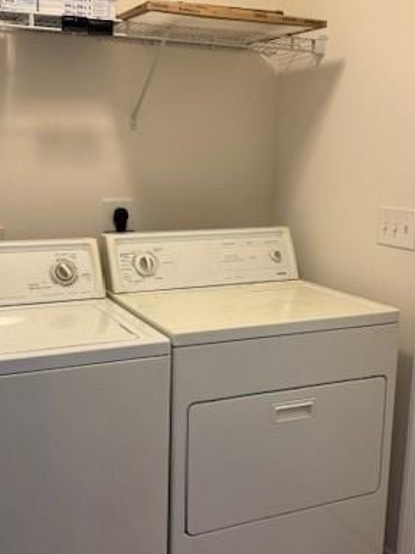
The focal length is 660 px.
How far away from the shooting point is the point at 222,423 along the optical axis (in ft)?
5.84

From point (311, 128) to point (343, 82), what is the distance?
0.23 m

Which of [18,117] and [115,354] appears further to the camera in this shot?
[18,117]

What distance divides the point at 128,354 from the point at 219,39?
54.8 inches

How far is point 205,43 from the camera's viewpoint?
2.49 metres

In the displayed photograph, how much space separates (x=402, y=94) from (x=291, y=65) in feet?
2.07

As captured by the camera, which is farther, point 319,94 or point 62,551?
point 319,94

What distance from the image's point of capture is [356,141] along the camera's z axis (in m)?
2.27

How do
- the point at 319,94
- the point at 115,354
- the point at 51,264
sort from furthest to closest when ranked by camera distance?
1. the point at 319,94
2. the point at 51,264
3. the point at 115,354

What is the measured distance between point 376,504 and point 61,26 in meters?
1.80

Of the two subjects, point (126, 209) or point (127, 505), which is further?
point (126, 209)

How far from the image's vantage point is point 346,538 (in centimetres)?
207

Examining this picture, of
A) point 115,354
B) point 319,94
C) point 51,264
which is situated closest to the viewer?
point 115,354

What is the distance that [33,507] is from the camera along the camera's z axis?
156cm

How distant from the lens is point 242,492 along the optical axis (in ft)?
6.04

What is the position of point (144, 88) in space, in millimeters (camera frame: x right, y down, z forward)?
(-229, -685, 2392)

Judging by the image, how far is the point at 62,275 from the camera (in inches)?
81.8

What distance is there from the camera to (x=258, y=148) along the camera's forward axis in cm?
269

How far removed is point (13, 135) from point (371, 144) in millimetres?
1202

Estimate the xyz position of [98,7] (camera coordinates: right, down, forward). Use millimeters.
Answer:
(-335, -829, 2019)

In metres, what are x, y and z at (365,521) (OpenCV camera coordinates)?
(0.49, 0.76, 2.10)

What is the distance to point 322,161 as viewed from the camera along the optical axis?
2.45m

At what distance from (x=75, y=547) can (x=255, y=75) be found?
1859mm
